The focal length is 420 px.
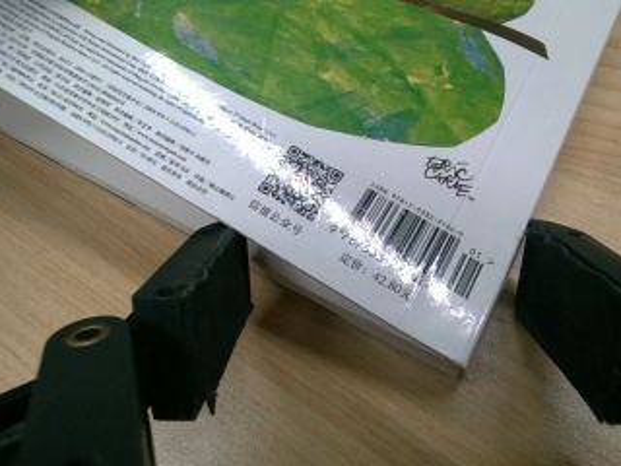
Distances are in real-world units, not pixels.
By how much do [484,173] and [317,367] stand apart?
6.2cm

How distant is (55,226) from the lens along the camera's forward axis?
0.451ft

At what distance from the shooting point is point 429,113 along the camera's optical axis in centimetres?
10.8

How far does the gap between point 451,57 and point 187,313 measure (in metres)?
0.10

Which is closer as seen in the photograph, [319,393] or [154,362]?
[154,362]

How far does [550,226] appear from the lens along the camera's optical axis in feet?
0.26

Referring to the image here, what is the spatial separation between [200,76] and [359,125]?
4.4 centimetres

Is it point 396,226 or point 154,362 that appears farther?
point 396,226

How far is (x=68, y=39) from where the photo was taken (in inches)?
4.69

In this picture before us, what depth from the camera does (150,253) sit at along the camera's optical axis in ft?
0.41

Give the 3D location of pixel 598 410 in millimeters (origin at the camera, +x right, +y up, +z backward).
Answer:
(46, -28, -63)

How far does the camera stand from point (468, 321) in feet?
0.29

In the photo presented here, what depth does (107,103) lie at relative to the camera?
0.366 feet

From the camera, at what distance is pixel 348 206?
99 millimetres

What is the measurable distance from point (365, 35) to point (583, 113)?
0.236ft

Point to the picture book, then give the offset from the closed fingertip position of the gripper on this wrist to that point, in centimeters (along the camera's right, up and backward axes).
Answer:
(326, 117), offset (-1.5, 3.6, 0.3)

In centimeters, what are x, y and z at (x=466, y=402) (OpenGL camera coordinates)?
(3.5, -3.8, -9.2)

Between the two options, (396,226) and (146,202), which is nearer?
(396,226)
